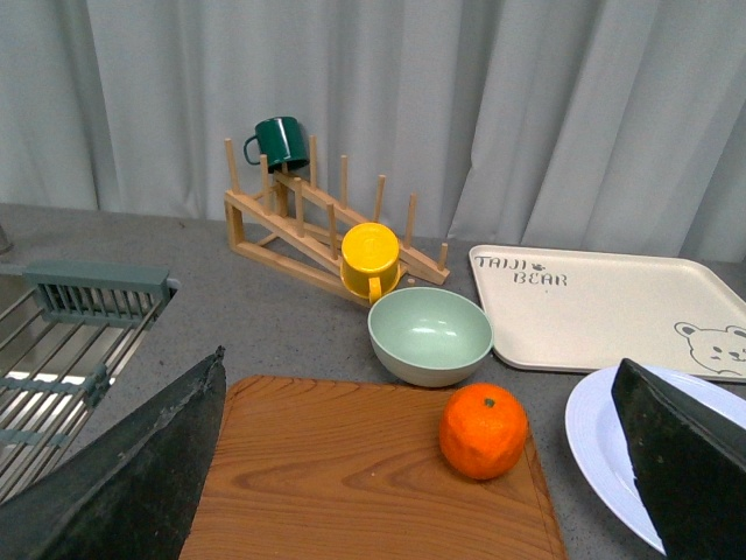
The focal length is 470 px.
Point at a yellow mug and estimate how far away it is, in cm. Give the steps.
Position in the image: (371, 259)
Edges: (370, 222), (370, 303)
Span in the image = 303 - 222 = 81 px
Physical span ≈ 9.6 cm
Distance from the camera = focal length · physical span / span in the image = 470 · 9.6 / 81 = 55.7 cm
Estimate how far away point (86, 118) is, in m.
0.748
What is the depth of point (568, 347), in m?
0.576
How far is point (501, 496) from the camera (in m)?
0.391
